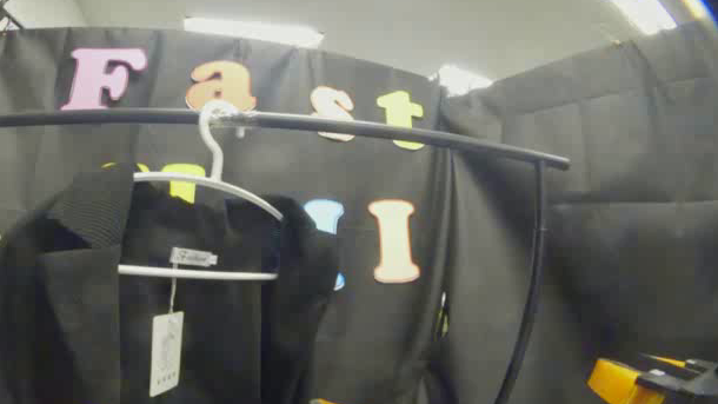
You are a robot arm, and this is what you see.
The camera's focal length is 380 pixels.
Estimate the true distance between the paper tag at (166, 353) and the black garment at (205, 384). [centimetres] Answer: 10.4 centimetres
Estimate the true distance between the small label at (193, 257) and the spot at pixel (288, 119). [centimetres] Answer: 18.4 centimetres
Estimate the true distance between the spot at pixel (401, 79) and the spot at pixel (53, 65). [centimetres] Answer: 133.0 centimetres
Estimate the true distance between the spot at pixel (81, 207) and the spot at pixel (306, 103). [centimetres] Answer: 108.3 centimetres
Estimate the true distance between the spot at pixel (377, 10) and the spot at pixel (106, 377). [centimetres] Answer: 300.3 centimetres
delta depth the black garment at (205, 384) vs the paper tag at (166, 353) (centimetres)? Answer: 7.0 centimetres
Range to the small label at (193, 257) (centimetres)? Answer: 33.0 centimetres
